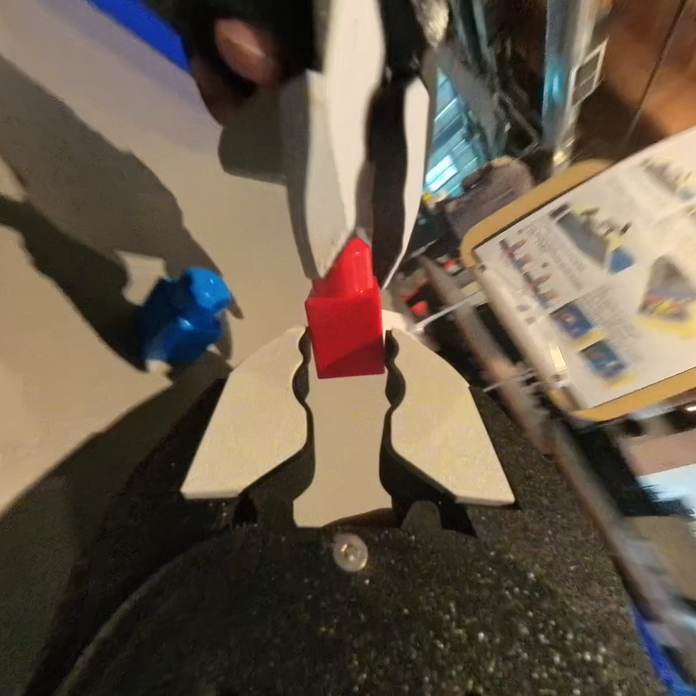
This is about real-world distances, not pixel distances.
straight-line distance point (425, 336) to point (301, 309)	12.4 in
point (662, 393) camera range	14.6 in
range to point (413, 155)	5.2 in
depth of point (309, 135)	3.3 in
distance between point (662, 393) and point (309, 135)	20.2 in
